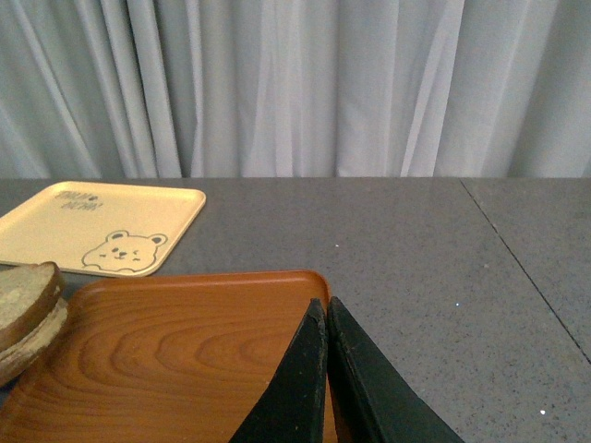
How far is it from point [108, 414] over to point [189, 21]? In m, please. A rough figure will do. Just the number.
0.53
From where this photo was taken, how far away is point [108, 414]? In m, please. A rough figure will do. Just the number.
0.32
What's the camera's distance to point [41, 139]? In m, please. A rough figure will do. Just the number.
0.70
